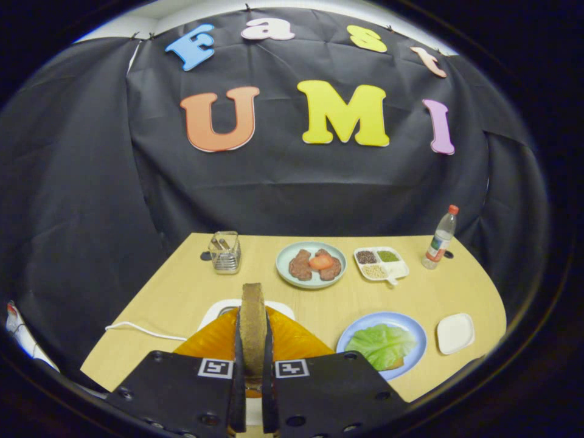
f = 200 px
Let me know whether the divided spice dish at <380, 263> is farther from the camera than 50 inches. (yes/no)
No

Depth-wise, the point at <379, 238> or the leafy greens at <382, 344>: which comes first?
leafy greens at <382, 344>

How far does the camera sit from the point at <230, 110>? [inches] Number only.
24.7

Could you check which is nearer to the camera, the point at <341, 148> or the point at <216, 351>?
point at <216, 351>

